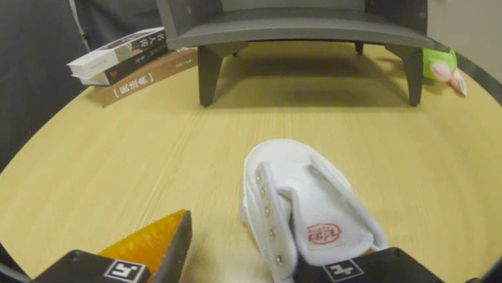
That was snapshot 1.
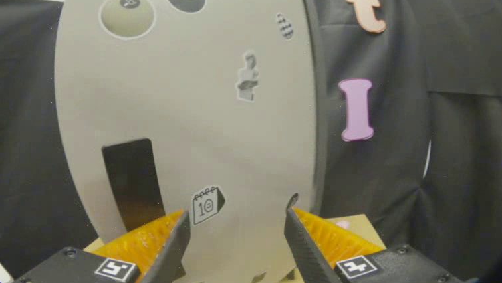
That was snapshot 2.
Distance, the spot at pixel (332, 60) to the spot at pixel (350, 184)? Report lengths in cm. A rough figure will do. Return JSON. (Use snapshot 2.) {"answer_cm": 67}
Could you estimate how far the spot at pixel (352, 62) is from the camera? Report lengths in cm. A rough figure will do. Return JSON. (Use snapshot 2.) {"answer_cm": 82}
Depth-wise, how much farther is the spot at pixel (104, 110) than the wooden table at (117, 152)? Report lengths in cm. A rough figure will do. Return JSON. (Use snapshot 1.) {"answer_cm": 11}
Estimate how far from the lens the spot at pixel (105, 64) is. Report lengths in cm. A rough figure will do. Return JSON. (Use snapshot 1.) {"answer_cm": 33}
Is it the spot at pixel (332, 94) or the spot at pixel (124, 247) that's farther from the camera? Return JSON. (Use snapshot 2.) {"answer": "spot at pixel (332, 94)"}
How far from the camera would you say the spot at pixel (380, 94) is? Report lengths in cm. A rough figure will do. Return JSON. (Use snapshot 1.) {"answer_cm": 32}
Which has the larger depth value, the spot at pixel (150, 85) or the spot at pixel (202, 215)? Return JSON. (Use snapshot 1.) {"answer": "spot at pixel (150, 85)"}
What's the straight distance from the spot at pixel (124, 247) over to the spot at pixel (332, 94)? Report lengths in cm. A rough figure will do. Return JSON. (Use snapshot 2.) {"answer_cm": 94}
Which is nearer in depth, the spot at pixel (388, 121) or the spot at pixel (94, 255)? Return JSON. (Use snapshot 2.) {"answer": "spot at pixel (94, 255)"}
